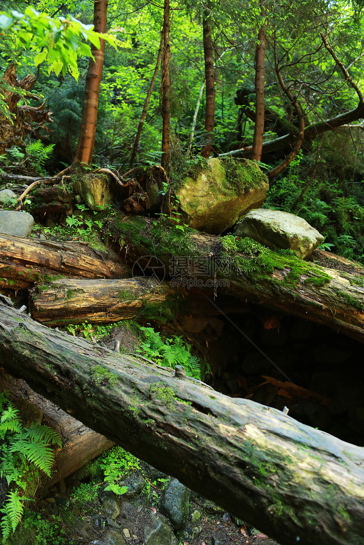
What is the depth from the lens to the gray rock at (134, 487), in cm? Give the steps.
Edges: (134, 472), (134, 497)
Actual size across the view ≈ 30.2 cm
Size in pixels = 497 - 472 = 25 px
Focal length ≈ 330 px
Depth = focal length · actual size / size in pixels = 330 · 30.2 / 25 = 398.6 cm
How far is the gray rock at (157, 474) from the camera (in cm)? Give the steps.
Edges: (147, 466), (167, 477)
Actual size across the view ≈ 29.2 cm
Size in pixels = √((167 - 147)² + (477 - 466)²) = 23 px
Depth = focal length · actual size / size in pixels = 330 · 29.2 / 23 = 419.0 cm
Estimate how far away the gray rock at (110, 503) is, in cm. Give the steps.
Edges: (103, 490), (117, 517)
Actual size across the view ≈ 33.3 cm
Size in pixels = √((117 - 103)² + (517 - 490)²) = 30 px
Depth = focal length · actual size / size in pixels = 330 · 33.3 / 30 = 366.3 cm
